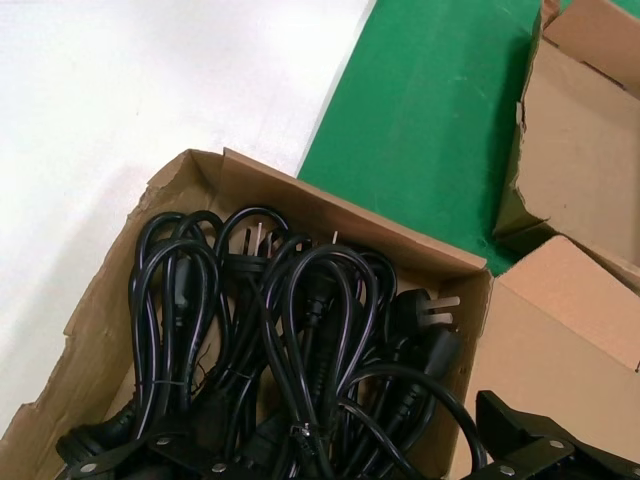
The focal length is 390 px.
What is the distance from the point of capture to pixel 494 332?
24.2 centimetres

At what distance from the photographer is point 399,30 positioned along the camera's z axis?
0.352 metres

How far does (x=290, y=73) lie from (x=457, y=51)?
168 millimetres

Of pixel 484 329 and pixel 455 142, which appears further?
pixel 455 142

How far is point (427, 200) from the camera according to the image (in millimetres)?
314

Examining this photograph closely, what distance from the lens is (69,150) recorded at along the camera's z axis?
0.827ft

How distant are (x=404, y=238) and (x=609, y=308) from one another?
17.4cm

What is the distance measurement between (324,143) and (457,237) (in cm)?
12.9

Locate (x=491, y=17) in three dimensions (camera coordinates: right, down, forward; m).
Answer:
(0.170, -0.226, 0.390)

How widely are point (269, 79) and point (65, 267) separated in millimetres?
196

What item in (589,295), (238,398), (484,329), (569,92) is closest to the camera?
(238,398)

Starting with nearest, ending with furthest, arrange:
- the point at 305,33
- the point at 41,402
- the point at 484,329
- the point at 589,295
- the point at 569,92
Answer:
the point at 41,402 < the point at 484,329 < the point at 589,295 < the point at 305,33 < the point at 569,92

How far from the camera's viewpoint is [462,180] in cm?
32.9

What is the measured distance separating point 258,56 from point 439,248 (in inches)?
8.06

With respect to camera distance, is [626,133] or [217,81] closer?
[217,81]

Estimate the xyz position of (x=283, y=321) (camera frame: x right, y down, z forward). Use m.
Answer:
(-0.020, 0.041, 0.201)

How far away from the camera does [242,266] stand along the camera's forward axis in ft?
0.732

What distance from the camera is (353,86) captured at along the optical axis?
323 mm

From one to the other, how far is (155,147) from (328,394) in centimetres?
19.7

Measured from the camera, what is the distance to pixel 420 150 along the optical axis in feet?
1.067

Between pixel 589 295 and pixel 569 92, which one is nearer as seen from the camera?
pixel 589 295

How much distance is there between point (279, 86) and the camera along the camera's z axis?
0.306 meters

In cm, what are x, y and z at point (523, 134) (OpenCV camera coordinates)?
(15.7, -8.4, 30.4)
